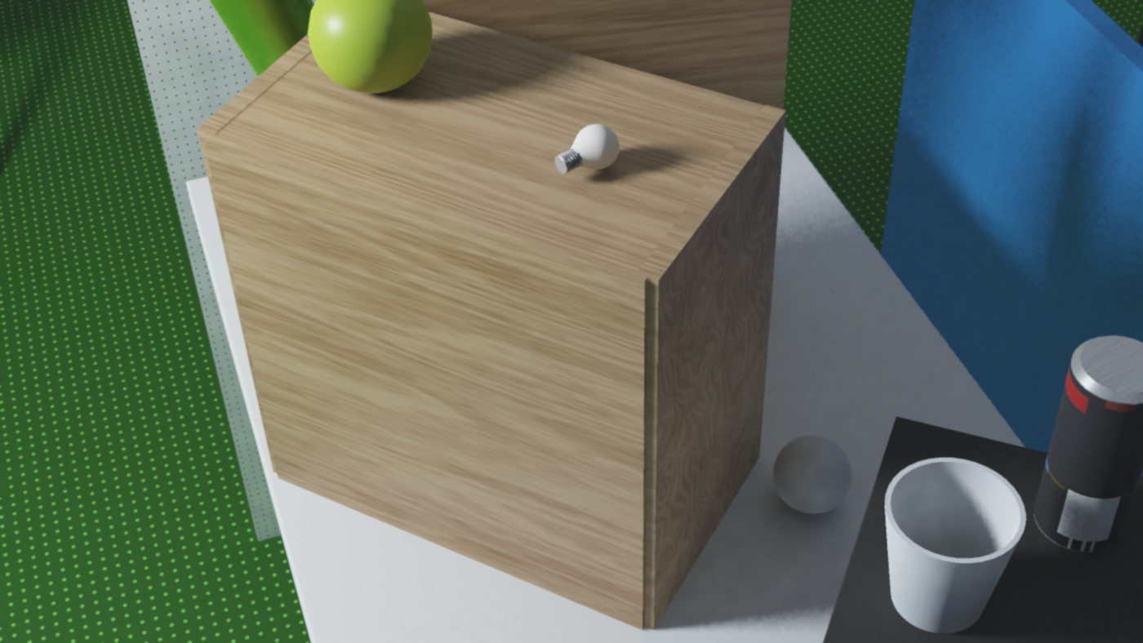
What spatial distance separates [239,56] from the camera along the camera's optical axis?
5.452 feet

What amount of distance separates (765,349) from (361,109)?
332mm

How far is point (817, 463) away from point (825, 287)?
0.256 m

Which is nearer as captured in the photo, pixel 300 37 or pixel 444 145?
pixel 444 145

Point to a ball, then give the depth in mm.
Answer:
(812, 474), 1155 mm

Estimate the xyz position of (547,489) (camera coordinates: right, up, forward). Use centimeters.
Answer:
(-1.6, -11.0, 107.2)

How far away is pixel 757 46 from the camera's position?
1218mm

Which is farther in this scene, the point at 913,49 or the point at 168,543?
the point at 168,543

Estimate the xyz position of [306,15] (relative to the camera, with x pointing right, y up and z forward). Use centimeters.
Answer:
(-20.5, 23.7, 126.9)

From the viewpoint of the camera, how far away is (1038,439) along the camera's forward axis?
163.9 cm

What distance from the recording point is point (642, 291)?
91.2cm

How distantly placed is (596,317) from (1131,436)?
30.5 cm

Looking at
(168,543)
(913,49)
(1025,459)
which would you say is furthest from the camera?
(168,543)

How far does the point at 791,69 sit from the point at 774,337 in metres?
1.642

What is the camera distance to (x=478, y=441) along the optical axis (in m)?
1.076

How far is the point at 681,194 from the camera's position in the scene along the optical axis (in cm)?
96.1

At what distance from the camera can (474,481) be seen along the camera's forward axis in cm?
110.8

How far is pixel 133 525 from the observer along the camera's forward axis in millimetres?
2155

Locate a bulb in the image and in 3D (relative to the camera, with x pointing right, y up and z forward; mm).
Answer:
(590, 149), at (11, 101, 962)
